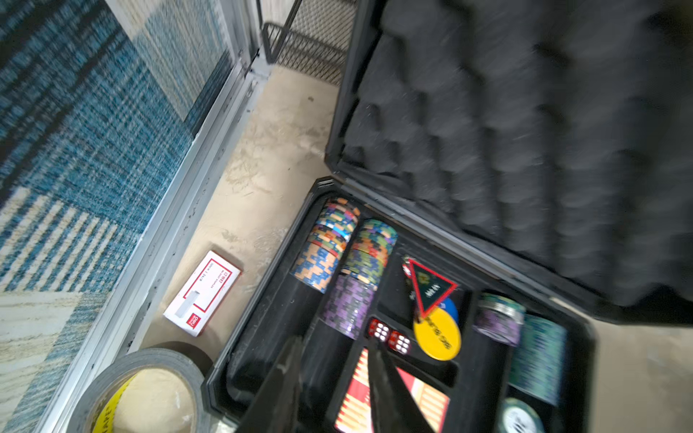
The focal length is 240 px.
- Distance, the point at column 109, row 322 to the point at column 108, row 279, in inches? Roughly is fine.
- Estimated: 2 in.
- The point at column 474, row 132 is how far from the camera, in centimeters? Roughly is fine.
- I'd say 16 cm.
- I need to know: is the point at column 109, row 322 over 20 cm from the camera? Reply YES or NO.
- YES
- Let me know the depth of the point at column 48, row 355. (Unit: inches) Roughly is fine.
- The point at column 48, row 355 sits about 9 in away.
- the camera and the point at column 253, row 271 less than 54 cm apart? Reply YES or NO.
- YES
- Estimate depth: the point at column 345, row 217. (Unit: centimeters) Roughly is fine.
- Close to 24 cm.
